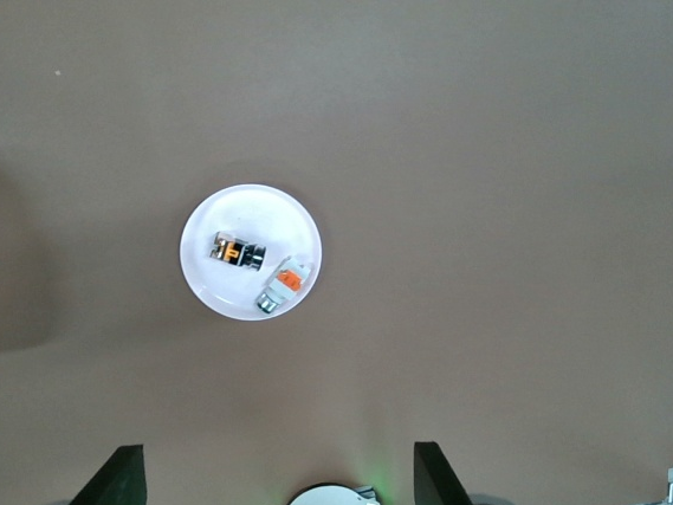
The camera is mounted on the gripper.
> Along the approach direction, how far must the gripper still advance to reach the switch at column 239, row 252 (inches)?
16.8 inches
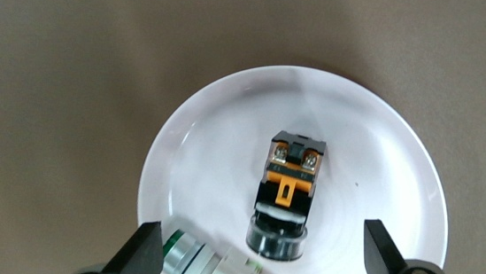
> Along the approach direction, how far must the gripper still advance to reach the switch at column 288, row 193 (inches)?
0.7 inches
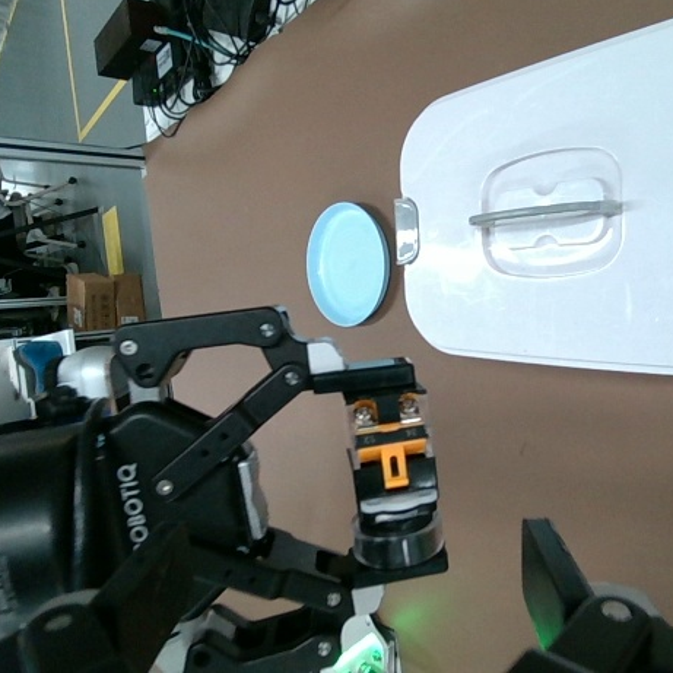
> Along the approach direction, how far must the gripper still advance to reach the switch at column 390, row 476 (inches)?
1.4 inches
